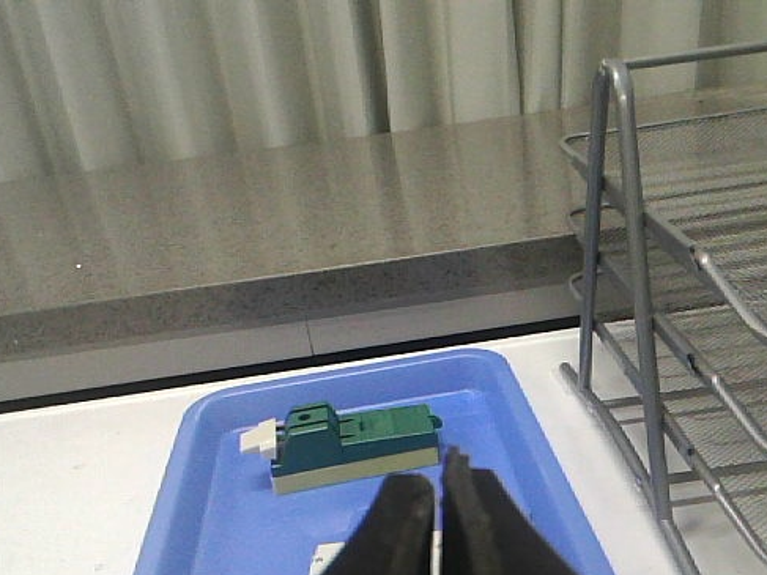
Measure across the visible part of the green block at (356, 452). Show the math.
Actual span: about 5.1 cm
Edges: (350, 412), (361, 477)
Span in pixels = sqrt((361 - 350)^2 + (477 - 412)^2) = 66 px
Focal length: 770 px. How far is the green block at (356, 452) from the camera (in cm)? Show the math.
Depth = focal length * actual span / span in pixels = 770 * 5.1 / 66 = 59.5 cm
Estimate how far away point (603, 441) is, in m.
0.57
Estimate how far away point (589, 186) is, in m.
0.51
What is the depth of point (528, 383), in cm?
66.2
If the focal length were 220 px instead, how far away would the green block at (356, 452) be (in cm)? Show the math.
Depth = focal length * actual span / span in pixels = 220 * 5.1 / 66 = 17.0 cm
